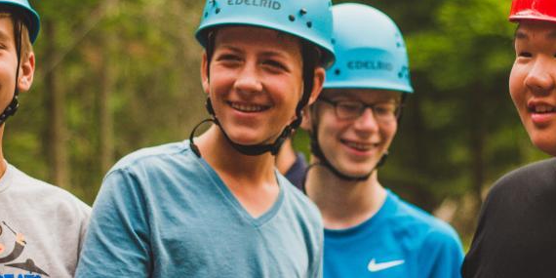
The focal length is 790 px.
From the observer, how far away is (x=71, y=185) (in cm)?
1592

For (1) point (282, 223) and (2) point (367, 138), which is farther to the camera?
(2) point (367, 138)

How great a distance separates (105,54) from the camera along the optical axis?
1498cm

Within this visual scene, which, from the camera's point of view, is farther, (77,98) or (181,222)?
(77,98)

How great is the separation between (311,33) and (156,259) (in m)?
1.34

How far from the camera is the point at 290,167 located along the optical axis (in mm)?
5901

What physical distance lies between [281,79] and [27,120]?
34.5 ft

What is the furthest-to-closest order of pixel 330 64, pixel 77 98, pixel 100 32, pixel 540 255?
1. pixel 77 98
2. pixel 100 32
3. pixel 330 64
4. pixel 540 255

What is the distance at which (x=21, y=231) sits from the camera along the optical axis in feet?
11.1

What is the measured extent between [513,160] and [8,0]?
727 inches

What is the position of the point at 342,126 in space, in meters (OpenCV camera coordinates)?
(0.40, -0.08, 4.94)

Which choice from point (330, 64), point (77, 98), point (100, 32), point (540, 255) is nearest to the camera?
point (540, 255)

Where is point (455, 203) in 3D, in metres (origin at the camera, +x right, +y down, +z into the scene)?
(4.38, 1.59, 19.61)

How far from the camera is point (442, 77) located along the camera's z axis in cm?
1691

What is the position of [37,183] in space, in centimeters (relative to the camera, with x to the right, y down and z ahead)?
(-109, 20, 360)

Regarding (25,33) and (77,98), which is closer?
(25,33)

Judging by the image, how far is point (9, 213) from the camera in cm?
338

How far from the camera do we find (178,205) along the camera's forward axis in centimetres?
333

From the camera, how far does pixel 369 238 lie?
15.4ft

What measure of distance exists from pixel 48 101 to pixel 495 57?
874 centimetres

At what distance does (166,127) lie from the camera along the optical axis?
1661 centimetres

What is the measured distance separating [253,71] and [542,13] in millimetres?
1251

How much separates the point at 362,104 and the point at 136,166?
2.04 metres
